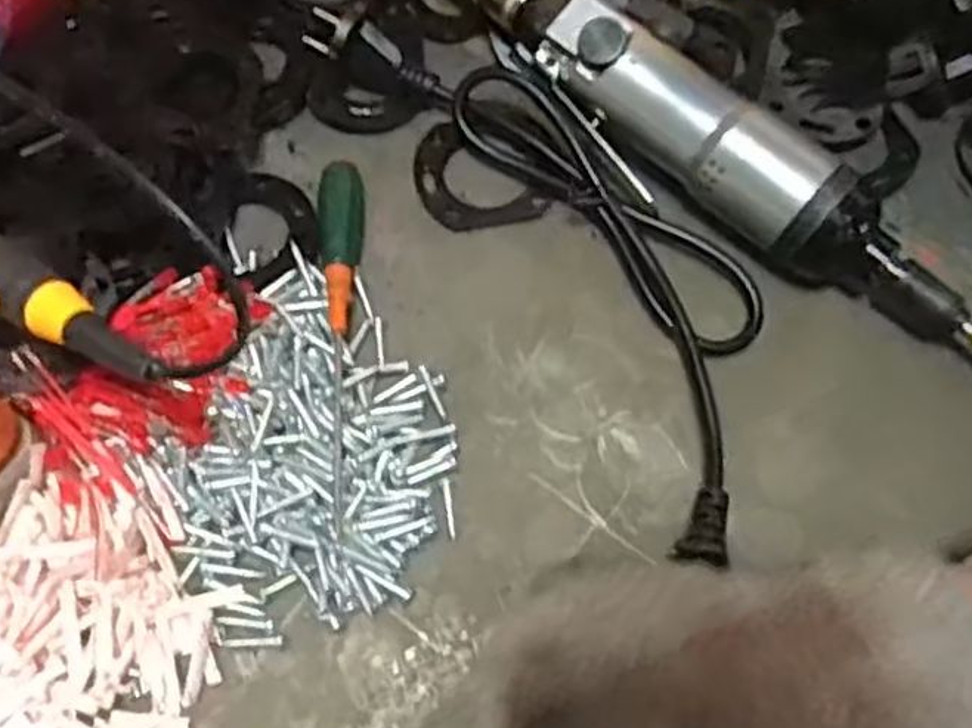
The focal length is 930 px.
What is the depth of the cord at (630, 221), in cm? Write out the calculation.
Opposite edges: (317, 3), (722, 566)
Physical size ≈ 26.0 cm
Size in pixels = √((722 - 317)² + (566 - 3)²) = 694 px
Depth = focal length · physical size / size in pixels = 930 · 26.0 / 694 = 34.8 cm
